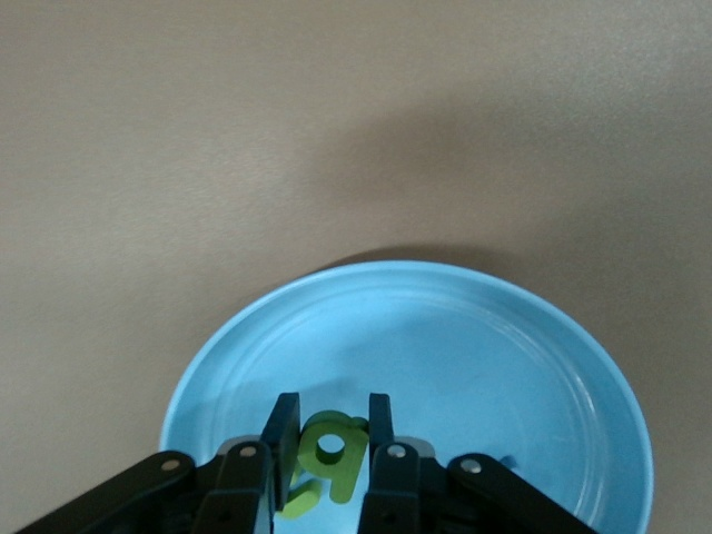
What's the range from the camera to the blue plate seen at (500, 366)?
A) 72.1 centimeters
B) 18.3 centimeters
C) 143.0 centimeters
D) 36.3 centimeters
B
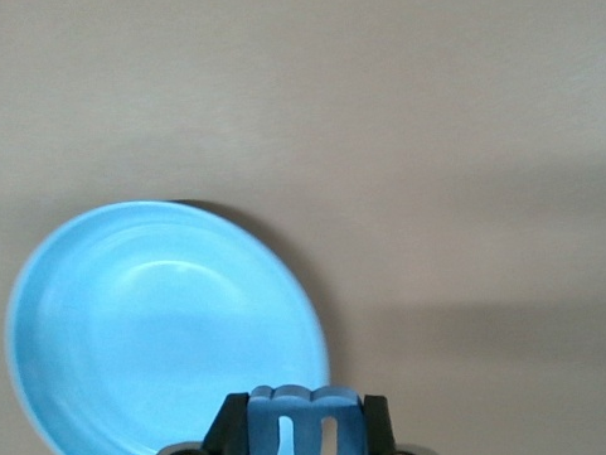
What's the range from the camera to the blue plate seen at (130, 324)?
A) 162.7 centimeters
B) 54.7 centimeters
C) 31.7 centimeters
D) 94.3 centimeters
C
